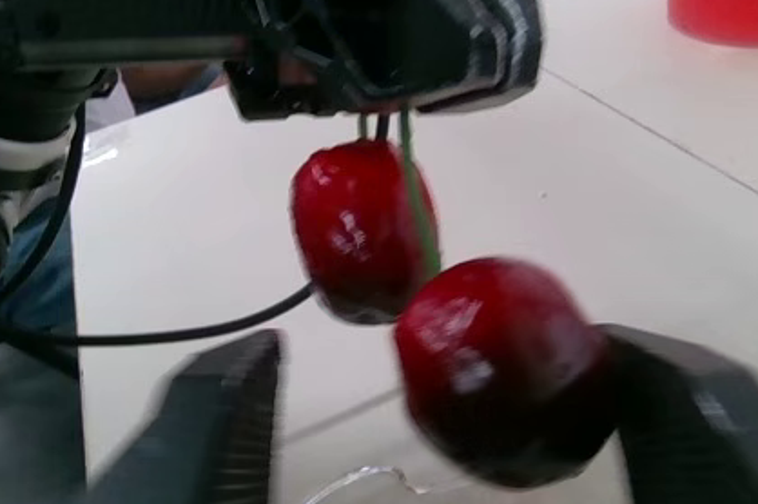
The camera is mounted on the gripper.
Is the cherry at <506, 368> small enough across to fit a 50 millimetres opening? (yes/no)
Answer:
Yes.
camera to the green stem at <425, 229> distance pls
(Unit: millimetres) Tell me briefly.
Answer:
From the lens, the green stem at <425, 229> is about 101 millimetres away.
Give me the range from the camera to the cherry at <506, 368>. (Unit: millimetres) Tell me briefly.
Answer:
The estimated depth of the cherry at <506, 368> from the camera is 85 millimetres.
